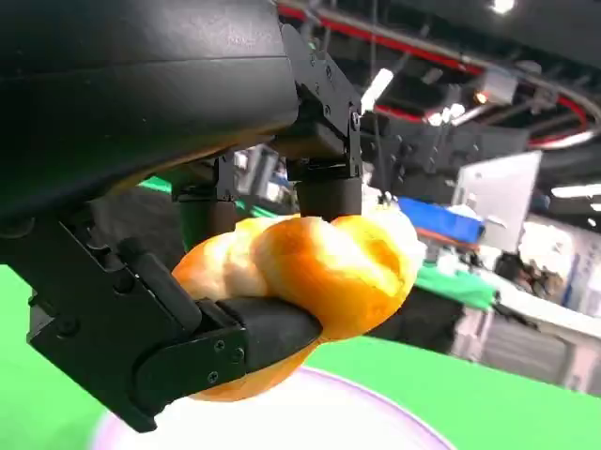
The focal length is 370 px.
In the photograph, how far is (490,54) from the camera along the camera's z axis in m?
3.92

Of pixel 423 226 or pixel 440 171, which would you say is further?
pixel 440 171

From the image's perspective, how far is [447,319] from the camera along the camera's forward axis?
920 millimetres

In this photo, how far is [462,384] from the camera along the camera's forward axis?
1.288 ft

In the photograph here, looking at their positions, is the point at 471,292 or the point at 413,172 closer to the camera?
the point at 471,292

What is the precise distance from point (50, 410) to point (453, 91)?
8.822ft

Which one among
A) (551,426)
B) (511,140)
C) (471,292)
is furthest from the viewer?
(511,140)

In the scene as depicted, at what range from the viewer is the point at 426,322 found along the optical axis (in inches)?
36.15

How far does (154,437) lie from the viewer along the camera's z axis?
0.19m

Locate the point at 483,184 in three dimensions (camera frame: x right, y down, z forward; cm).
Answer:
(69.2, -16.6, 143.6)

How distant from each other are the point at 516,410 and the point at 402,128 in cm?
224.0

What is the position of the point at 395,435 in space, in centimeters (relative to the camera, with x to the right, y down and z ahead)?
(5.8, 13.6, 23.8)

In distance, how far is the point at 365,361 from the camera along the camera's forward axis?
382 mm

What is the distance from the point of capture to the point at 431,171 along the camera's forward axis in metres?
2.22

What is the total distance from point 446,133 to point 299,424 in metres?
2.25

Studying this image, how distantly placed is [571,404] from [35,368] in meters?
0.53

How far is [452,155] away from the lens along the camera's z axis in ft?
7.10

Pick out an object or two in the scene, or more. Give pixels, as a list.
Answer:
- bread roll [319,277]
